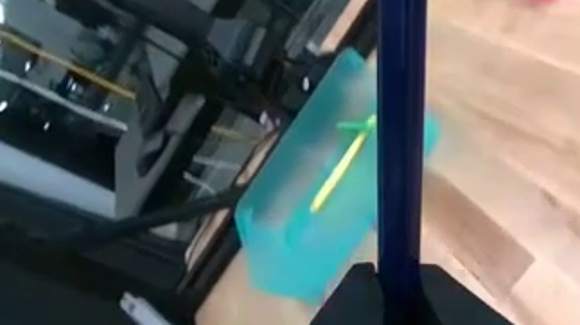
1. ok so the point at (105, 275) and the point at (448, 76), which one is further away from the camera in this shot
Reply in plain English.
Farther: the point at (105, 275)
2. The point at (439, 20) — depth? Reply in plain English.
Close to 69 centimeters.
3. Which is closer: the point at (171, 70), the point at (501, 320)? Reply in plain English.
The point at (501, 320) is closer to the camera.
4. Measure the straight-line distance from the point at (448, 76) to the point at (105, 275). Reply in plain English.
I get 54 centimeters.
